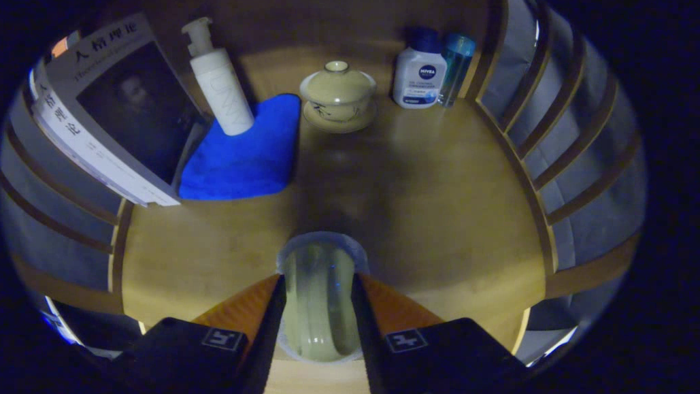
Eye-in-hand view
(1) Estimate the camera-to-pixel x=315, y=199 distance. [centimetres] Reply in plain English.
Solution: The camera sees pixel x=315, y=199 at a depth of 19.8cm.
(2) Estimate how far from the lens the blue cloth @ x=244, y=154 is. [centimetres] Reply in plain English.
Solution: In this image, the depth of the blue cloth @ x=244, y=154 is roughly 20.1cm.
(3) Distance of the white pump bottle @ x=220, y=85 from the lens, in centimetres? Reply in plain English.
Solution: Along the camera's viewing axis, the white pump bottle @ x=220, y=85 is 17.8cm out.
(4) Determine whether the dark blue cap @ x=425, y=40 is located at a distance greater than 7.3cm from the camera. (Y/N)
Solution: Y
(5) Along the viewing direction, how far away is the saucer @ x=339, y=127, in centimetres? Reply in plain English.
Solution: The estimated depth of the saucer @ x=339, y=127 from the camera is 22.9cm.
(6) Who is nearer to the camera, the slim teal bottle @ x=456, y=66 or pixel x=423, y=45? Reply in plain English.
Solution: In this photo, of the slim teal bottle @ x=456, y=66 and pixel x=423, y=45, the one closer to the camera is pixel x=423, y=45.
